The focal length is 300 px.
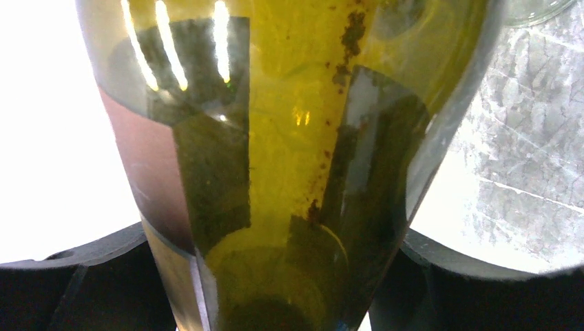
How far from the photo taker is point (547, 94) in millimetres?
260

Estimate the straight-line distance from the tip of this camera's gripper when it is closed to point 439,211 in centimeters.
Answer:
24.7

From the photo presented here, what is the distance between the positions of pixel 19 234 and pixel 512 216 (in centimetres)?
71.0

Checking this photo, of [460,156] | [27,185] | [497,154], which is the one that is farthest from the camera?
[27,185]

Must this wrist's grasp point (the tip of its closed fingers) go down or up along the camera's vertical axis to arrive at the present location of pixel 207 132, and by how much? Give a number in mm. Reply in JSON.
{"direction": "up", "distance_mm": 23}

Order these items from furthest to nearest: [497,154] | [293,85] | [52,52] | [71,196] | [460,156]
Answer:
[71,196] → [52,52] → [460,156] → [497,154] → [293,85]

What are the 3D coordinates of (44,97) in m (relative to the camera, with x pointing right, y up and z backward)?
(-0.388, 0.110, -0.462)

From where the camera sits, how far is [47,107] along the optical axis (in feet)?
1.537

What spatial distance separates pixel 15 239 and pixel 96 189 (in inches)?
5.61

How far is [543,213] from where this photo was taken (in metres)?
0.259

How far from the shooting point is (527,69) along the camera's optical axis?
0.271m

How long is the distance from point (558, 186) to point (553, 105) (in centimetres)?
7.1

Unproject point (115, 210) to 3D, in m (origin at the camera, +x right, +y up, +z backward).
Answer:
(-0.349, -0.086, -0.585)

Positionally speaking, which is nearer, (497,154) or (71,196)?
(497,154)

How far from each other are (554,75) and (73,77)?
2.051ft

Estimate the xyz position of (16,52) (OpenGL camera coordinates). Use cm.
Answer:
(-39.8, 16.7, -42.7)

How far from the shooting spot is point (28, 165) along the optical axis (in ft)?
1.569

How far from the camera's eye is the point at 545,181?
0.848 ft

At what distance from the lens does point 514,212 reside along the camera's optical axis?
274 mm

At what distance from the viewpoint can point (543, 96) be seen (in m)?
0.262

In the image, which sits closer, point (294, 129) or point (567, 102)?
point (294, 129)

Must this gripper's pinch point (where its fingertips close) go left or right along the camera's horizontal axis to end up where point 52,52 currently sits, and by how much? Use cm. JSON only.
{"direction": "left", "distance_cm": 35.9}

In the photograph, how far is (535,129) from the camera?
0.265 m

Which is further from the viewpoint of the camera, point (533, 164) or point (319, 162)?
point (533, 164)

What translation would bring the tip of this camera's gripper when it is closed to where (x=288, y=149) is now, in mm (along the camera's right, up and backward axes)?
(6, 20, 101)

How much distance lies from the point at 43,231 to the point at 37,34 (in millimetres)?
327

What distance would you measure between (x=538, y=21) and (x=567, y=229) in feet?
0.606
